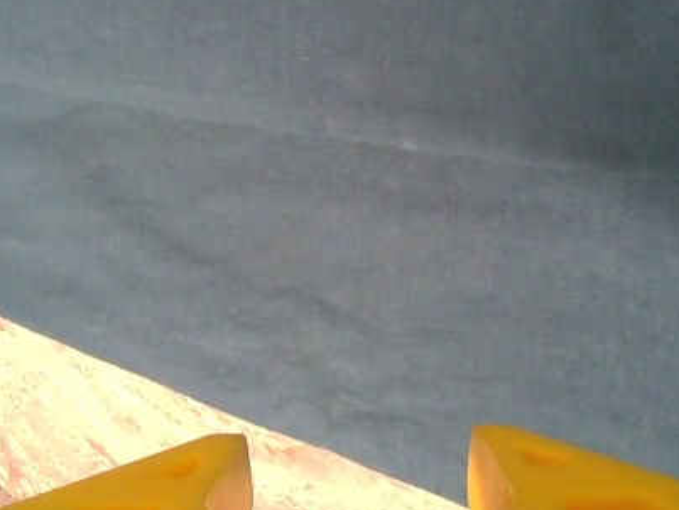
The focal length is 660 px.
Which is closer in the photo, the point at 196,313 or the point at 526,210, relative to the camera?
the point at 526,210

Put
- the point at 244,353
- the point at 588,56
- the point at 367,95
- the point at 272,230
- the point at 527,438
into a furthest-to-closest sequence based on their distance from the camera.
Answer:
the point at 244,353 → the point at 272,230 → the point at 367,95 → the point at 588,56 → the point at 527,438

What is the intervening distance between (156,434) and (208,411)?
0.107 ft

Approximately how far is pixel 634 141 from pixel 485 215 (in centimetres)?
3.5

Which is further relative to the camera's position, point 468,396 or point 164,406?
point 164,406

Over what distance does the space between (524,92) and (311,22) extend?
0.055 m

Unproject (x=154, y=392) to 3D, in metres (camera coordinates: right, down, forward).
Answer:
(-0.064, 0.047, 0.233)

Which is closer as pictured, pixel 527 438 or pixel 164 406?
pixel 527 438

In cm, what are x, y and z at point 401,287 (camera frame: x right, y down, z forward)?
(1.5, 0.8, 16.5)

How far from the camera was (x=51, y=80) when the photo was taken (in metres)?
0.210

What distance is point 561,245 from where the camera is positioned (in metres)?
0.140

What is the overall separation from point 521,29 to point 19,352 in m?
0.238

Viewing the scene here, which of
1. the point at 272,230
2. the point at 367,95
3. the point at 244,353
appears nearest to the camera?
the point at 367,95

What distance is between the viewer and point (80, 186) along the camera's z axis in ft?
0.726

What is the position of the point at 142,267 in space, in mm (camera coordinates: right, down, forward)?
(-64, 4, 216)

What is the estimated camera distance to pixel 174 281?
20.9cm

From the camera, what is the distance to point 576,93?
5.06 inches

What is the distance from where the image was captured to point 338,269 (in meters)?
0.174

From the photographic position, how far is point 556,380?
15.0 cm

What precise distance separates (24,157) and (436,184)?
6.25 inches

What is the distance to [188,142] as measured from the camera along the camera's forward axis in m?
0.189

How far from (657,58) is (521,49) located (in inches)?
1.03

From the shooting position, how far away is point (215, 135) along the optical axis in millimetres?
182
